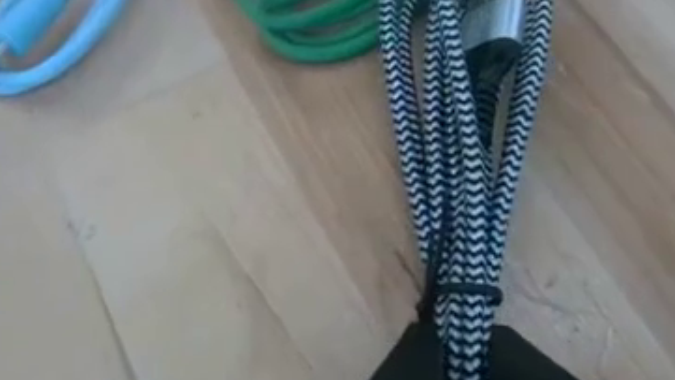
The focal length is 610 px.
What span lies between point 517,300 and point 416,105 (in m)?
0.042

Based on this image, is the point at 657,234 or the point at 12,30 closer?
the point at 657,234

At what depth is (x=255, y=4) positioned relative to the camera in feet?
0.445

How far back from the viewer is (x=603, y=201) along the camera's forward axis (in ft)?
0.378

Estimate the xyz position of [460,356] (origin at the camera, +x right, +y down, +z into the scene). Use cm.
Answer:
(1.9, 2.5, 9.0)

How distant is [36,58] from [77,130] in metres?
0.022

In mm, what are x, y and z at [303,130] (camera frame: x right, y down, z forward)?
(-7, -12, 130)

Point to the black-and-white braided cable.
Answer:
[462,188]

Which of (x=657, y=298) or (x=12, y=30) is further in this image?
(x=12, y=30)

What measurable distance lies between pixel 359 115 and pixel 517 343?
5.9 cm

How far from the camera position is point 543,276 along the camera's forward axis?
11.1 centimetres

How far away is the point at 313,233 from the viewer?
0.395ft

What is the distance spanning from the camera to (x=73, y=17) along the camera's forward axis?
0.149 metres

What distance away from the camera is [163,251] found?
0.403 ft

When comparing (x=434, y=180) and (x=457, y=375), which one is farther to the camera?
(x=434, y=180)

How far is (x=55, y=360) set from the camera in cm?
11.7

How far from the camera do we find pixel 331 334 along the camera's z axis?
112mm

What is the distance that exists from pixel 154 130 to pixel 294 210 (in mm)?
36
